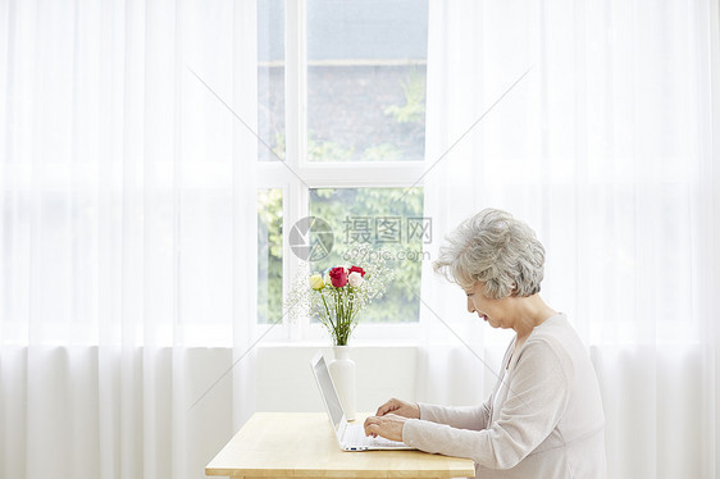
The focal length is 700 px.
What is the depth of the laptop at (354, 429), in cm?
187.6
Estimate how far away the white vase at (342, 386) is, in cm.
201.8
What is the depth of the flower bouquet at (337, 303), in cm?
204.7
